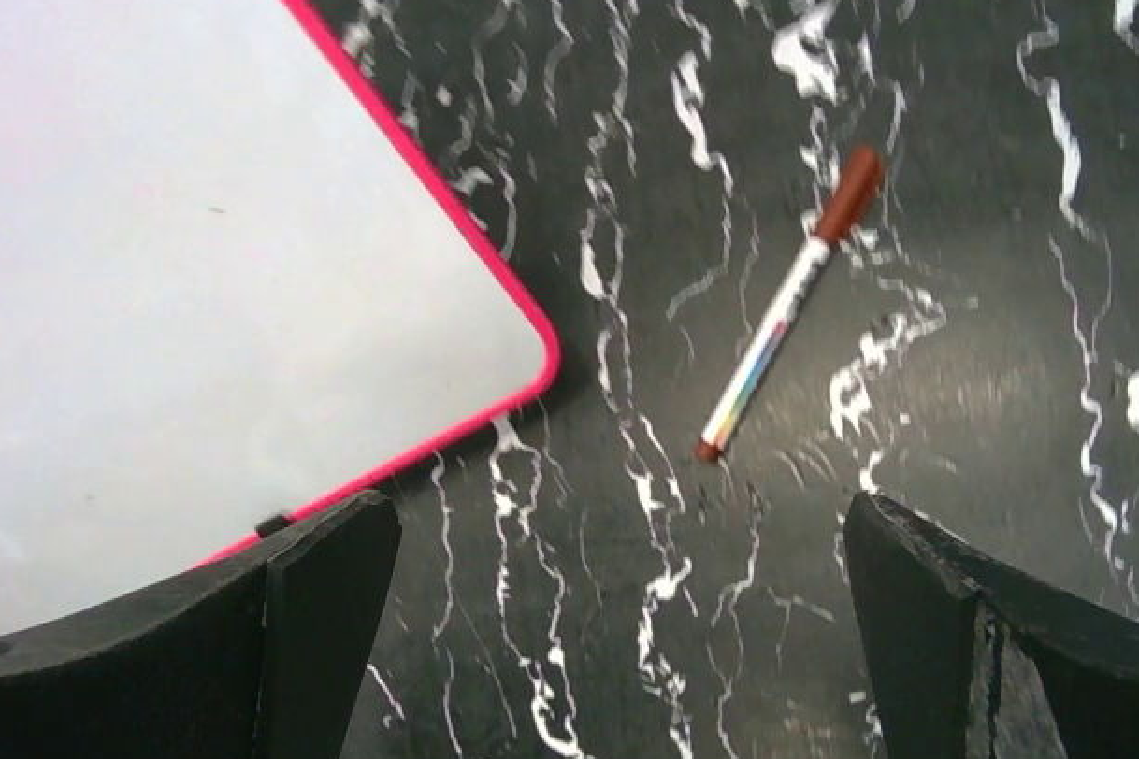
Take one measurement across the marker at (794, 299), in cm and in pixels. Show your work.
Actual size ≈ 14.1 cm
Edges: (706, 461), (875, 152)
Size in pixels = √((875 - 706)² + (461 - 152)²) = 352 px
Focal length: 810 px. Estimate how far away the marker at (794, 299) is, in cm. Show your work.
Distance = focal length · actual size / size in pixels = 810 · 14.1 / 352 = 32.4 cm
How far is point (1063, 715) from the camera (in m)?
0.07
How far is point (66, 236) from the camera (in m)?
0.27
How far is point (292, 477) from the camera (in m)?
0.34
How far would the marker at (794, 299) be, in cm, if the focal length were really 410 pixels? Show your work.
Distance = focal length · actual size / size in pixels = 410 · 14.1 / 352 = 16.4 cm
